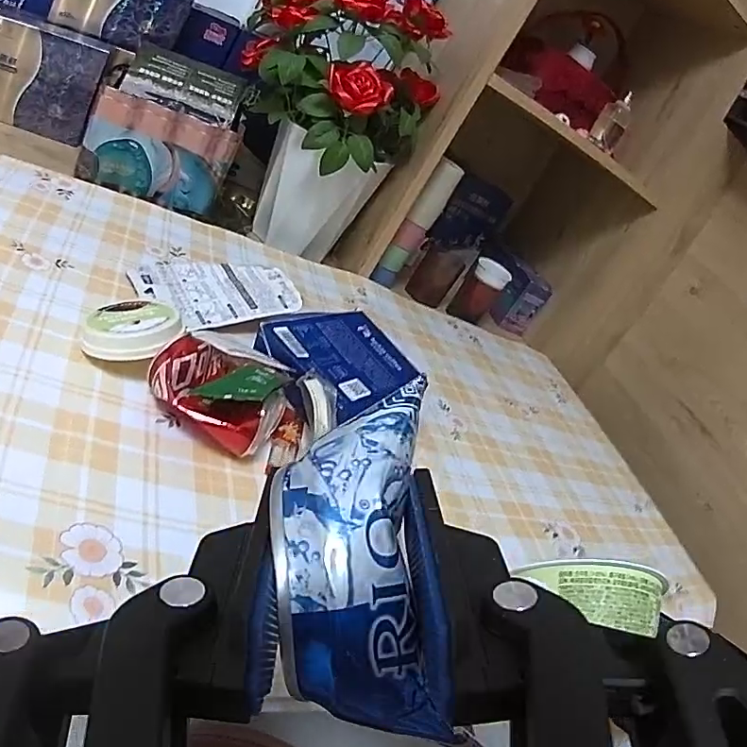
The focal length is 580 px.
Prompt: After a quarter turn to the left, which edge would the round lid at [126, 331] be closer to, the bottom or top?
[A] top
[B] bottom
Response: [B]

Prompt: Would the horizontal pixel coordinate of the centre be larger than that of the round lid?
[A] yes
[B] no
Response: [A]

